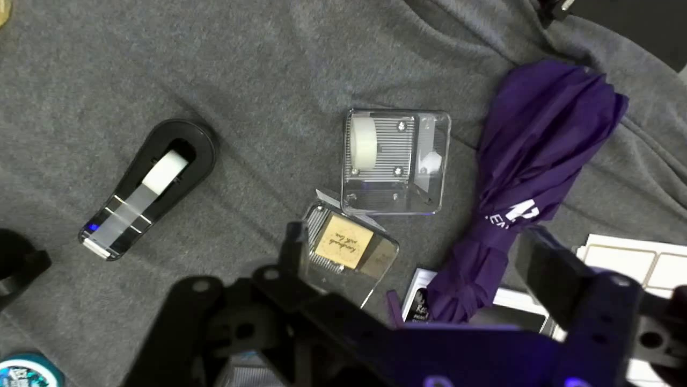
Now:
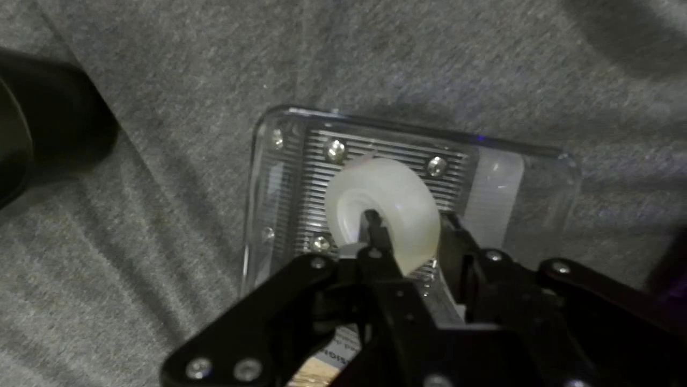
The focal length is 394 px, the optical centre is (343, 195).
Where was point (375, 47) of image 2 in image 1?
[336, 74]
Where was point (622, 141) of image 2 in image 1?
[448, 87]
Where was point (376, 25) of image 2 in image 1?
[335, 65]
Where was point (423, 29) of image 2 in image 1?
[355, 62]
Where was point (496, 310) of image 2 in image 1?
on the gripper
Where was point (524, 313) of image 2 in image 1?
on the gripper
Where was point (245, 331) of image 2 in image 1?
on the gripper
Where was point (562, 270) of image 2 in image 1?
on the gripper
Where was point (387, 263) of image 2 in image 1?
on the gripper
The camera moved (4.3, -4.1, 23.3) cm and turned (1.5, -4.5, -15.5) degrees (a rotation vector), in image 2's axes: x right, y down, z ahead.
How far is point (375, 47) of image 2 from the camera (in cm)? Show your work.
In image 1: (336, 74)
Lens distortion: small
With the camera's turn undone = (336, 74) rotated by (-1.5, 4.5, 15.5) degrees = (398, 91)
Disparity in y = 91 - 47 = 44 px
Pixels from centre = 91 - 195 = -104 px
Depth = (focal length × move down - pixels from centre × move ahead) / disparity = (394 × (-4.1) - (-104) × 23.3) / 44 = (-1615.4 - (-2423.2)) / 44 = 807.8 / 44 = 18.4 cm
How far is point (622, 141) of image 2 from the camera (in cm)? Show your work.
In image 1: (448, 87)
Lens distortion: small
With the camera's turn undone = (448, 87) rotated by (-1.5, 4.5, 15.5) degrees = (505, 132)
Disparity in x = 505 - 622 = -117 px
Pixels from centre = 505 - 343 = 162 px
Depth = (focal length × move right - pixels from centre × move ahead) / disparity = (394 × 4.3 - 162 × 23.3) / (-117) = (1694.2 - 3774.6) / (-117) = -2080.4 / (-117) = 17.8 cm
